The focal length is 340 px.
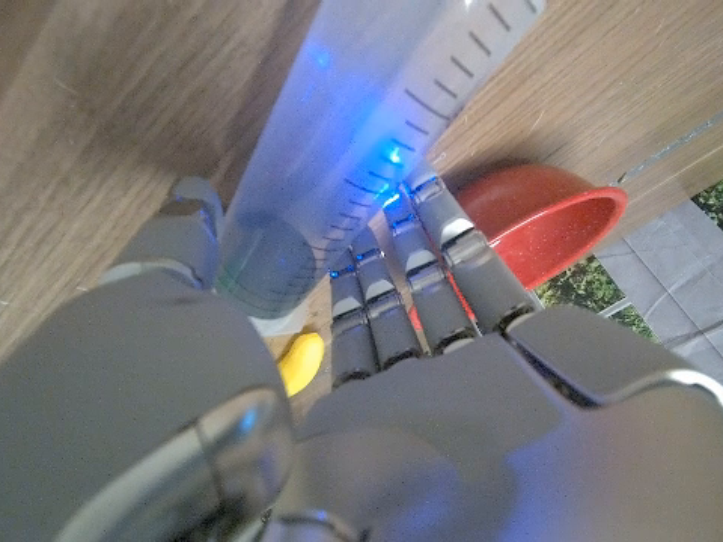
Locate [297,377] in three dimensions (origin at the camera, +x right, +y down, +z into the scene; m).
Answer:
(-0.062, 0.098, 0.342)

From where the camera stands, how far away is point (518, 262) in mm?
290

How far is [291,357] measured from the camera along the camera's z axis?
1.105 feet

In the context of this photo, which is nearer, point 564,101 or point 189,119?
point 189,119

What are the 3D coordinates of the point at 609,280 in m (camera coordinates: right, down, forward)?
(0.402, 0.015, 0.508)

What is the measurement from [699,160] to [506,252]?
280 mm

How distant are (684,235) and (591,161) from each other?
365 mm

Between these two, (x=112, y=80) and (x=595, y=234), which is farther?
(x=595, y=234)

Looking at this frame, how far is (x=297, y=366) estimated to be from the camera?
335mm

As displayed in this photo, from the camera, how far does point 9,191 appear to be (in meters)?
0.128

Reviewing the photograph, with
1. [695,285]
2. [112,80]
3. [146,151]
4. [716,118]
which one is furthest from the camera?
[695,285]

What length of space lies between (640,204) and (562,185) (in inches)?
13.35

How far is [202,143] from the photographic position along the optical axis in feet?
0.444

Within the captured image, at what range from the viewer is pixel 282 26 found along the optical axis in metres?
0.111

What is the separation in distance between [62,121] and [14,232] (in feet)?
0.180

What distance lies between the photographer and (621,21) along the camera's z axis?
0.153m

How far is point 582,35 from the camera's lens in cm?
15.1
